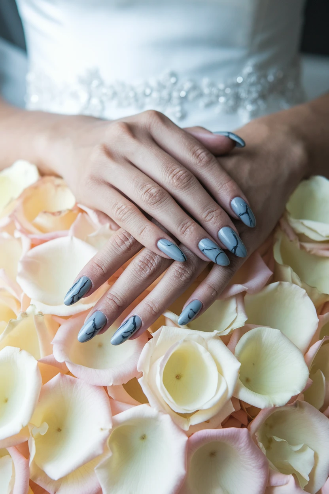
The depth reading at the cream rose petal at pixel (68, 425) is 12.4 in.
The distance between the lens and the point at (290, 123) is 18.3 in.
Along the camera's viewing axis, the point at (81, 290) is 13.5 in out.
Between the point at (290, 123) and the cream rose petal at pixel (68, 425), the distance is 10.8 in.
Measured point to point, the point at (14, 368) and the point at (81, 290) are 2.1 in apart.
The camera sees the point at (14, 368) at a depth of 12.6 in.
